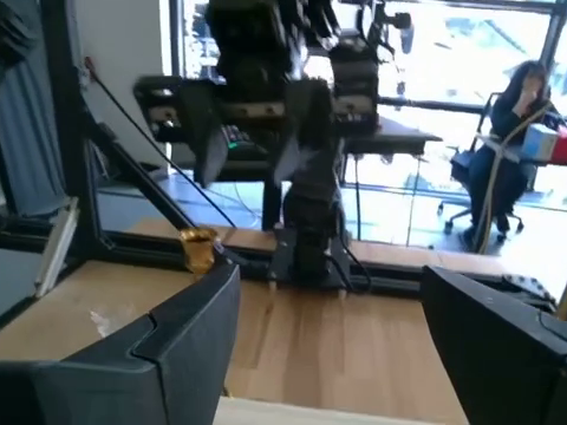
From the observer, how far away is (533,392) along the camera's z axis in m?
0.061

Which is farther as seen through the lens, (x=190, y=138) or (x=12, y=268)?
(x=12, y=268)

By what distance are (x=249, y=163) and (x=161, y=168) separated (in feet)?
8.678

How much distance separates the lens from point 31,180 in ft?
8.678

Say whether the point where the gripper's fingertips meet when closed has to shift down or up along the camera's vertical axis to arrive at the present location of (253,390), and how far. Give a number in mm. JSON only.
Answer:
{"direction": "down", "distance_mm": 174}

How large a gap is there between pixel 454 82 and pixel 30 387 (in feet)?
12.816

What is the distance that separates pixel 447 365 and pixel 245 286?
1.704 ft

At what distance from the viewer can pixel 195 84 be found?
0.918 feet

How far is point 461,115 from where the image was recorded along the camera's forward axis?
3.413 meters

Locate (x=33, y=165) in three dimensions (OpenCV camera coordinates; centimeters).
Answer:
(-169.3, -31.7, 265.2)

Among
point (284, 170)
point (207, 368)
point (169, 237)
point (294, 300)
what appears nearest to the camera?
point (207, 368)

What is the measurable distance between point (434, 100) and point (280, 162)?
365.8cm

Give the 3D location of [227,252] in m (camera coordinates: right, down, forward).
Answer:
(-0.088, 0.063, 0.614)

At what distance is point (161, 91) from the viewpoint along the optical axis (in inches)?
11.37

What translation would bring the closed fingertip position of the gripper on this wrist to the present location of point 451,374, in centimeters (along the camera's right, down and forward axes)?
(2.4, 2.0, -2.1)

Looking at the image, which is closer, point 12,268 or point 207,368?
point 207,368

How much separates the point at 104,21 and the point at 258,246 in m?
3.093

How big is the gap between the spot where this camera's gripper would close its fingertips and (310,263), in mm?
490

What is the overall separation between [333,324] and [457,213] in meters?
3.143

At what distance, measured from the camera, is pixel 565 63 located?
3188 millimetres

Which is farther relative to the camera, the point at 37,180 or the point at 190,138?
the point at 37,180

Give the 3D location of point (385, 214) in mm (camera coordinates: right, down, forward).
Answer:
(896, 15, 3300)

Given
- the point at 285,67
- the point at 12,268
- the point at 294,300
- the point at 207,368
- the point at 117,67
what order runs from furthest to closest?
the point at 117,67, the point at 12,268, the point at 294,300, the point at 285,67, the point at 207,368

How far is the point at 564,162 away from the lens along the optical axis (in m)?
2.005

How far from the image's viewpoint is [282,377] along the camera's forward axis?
43.3 cm

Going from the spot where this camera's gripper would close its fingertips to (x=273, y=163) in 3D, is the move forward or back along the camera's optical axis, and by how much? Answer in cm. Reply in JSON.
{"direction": "forward", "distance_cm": 13.7}

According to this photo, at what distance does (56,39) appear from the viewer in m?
0.510
